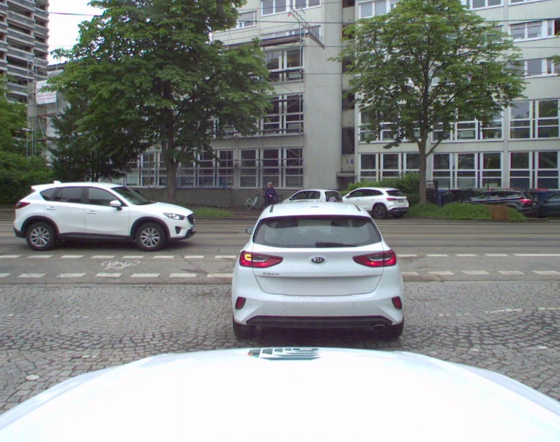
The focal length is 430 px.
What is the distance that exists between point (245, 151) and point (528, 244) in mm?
23271

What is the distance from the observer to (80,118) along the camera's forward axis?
25.0m

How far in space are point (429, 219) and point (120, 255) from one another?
1567 cm

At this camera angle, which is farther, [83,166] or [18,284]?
[83,166]

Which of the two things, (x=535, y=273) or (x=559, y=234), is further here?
(x=559, y=234)

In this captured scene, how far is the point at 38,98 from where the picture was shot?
36.4m

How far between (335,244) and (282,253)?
524mm

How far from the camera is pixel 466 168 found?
33536 millimetres

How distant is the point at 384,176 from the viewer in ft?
113

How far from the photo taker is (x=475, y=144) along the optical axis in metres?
33.0

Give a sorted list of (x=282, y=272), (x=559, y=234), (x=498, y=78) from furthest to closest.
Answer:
(x=498, y=78) > (x=559, y=234) > (x=282, y=272)

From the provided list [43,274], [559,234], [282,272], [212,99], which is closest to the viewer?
[282,272]

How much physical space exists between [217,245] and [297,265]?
7727 millimetres

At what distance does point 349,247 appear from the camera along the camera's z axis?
421 cm

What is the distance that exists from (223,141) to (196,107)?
32.7ft

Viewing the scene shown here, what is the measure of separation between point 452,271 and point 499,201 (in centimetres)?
1465

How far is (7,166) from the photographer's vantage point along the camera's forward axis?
29.7 meters

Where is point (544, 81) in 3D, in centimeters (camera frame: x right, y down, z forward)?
(1911, -1003, 3072)

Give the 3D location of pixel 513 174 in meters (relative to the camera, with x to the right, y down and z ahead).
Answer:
(17.39, -3.47, 32.18)

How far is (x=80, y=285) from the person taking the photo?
7.54 meters

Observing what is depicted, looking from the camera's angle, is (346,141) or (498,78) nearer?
(498,78)

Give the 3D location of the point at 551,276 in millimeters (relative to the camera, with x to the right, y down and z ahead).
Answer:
(5114, 1004, 8320)

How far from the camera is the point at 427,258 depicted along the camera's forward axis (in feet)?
32.2
